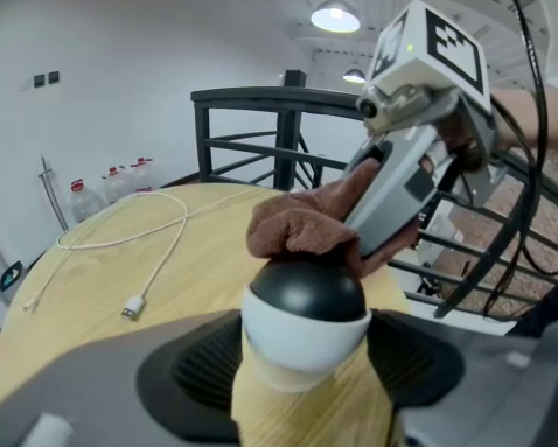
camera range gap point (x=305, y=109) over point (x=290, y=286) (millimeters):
419
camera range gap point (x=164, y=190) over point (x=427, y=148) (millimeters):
320
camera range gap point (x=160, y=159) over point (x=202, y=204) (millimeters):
1324
